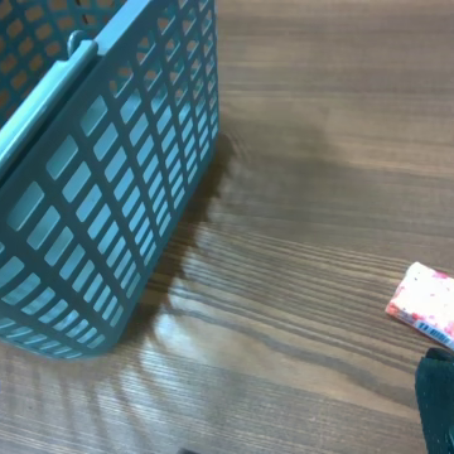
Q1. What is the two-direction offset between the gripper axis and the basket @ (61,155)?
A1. 3.3in left; 0.3in up

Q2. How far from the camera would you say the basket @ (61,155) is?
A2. 9.1in

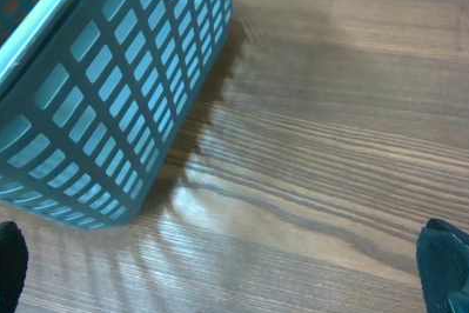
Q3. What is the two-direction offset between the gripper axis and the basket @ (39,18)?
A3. 3.5in left; 1.2in up

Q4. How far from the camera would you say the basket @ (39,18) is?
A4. 7.2in

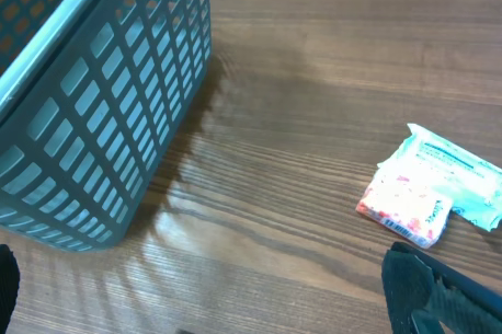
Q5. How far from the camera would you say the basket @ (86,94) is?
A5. 10.0in

